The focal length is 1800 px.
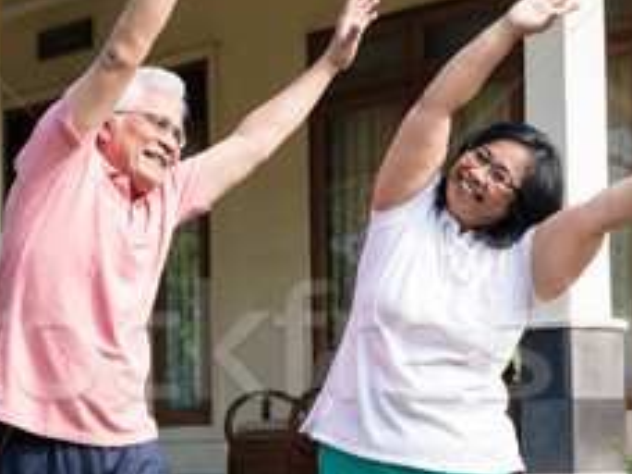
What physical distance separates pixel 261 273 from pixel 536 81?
135 inches

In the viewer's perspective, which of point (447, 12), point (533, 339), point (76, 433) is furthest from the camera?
point (447, 12)

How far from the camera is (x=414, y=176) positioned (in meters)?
4.07

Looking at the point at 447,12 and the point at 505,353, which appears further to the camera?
the point at 447,12

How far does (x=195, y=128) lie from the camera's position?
10.5m

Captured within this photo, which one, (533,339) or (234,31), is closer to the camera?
(533,339)

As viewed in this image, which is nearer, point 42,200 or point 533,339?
point 42,200

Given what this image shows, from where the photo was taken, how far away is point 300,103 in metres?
4.13

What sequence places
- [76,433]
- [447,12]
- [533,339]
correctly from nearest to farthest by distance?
[76,433]
[533,339]
[447,12]

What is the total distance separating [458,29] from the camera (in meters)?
9.16

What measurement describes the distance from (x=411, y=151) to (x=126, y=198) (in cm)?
65

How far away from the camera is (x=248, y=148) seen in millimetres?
4067

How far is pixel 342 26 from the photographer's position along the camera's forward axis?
403 cm

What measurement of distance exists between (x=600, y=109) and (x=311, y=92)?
3009 mm

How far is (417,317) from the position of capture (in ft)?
12.7

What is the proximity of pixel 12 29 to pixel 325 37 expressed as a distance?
2.71 m

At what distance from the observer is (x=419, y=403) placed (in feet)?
12.6

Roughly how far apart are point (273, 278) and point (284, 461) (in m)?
1.77

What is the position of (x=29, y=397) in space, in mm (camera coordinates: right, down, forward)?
(-589, 329, 3663)

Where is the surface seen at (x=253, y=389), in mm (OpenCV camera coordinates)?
(-349, 853, 10031)

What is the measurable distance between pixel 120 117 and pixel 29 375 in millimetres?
594

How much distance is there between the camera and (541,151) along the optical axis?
160 inches

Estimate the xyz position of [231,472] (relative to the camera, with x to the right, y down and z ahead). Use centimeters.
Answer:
(-41, 115, 874)
